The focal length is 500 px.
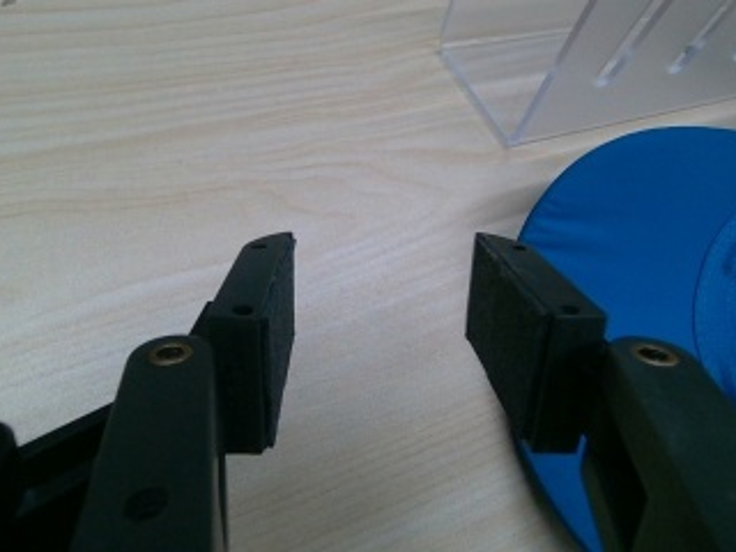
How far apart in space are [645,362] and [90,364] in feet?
0.42

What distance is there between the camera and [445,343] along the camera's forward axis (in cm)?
15.4

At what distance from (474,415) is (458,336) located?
2.4 centimetres

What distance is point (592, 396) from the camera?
80 mm

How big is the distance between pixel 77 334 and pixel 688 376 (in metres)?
0.14

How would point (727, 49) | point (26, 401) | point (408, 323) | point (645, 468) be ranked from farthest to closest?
point (727, 49) → point (408, 323) → point (26, 401) → point (645, 468)

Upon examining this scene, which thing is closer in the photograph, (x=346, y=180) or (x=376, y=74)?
(x=346, y=180)

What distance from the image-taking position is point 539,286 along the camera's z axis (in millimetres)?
87

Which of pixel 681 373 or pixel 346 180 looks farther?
pixel 346 180

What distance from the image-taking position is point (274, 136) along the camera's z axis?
185 millimetres

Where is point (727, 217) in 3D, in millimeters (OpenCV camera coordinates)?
(133, -22, 189)

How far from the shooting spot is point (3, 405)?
122 mm

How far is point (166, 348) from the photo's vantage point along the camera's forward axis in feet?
0.24

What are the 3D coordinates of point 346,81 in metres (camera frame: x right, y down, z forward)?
(-0.009, -0.082, 0.209)

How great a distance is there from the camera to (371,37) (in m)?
0.23

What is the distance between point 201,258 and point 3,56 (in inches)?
4.70

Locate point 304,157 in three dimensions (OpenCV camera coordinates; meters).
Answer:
(-0.023, -0.044, 0.183)

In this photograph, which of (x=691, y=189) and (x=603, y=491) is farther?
(x=691, y=189)

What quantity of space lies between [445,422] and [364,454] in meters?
0.03

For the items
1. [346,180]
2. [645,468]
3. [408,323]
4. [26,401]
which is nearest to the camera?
[645,468]

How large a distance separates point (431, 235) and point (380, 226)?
0.059 feet

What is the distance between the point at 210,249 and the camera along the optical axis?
0.511ft

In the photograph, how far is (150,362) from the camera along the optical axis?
0.07 meters
